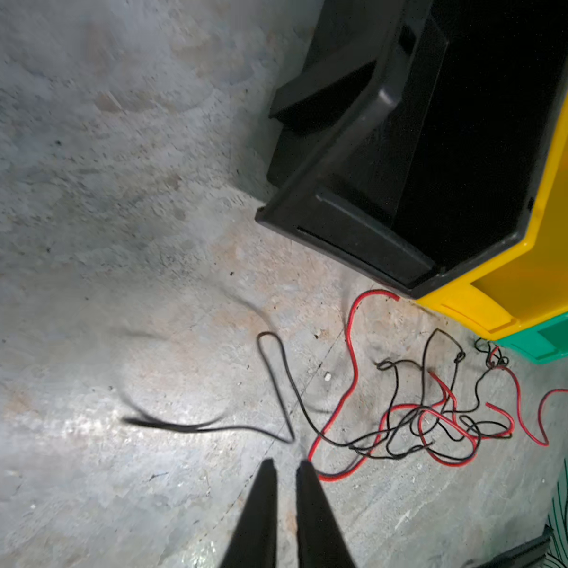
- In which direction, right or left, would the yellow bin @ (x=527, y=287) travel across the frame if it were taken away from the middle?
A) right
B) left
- A) right
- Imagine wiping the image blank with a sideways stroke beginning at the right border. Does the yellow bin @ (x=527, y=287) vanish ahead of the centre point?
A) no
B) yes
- B) yes
